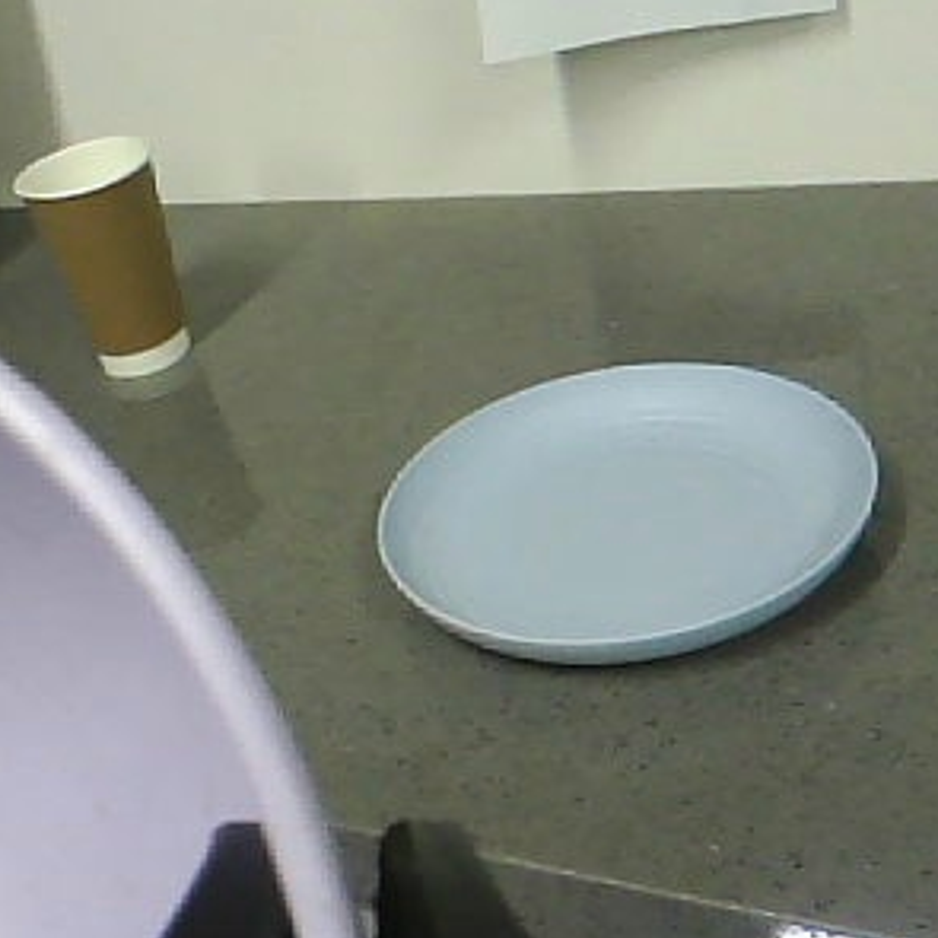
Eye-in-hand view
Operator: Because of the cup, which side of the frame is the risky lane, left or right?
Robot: Left.
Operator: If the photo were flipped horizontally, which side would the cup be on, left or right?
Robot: Right.
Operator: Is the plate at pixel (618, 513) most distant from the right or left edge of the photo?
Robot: Left.
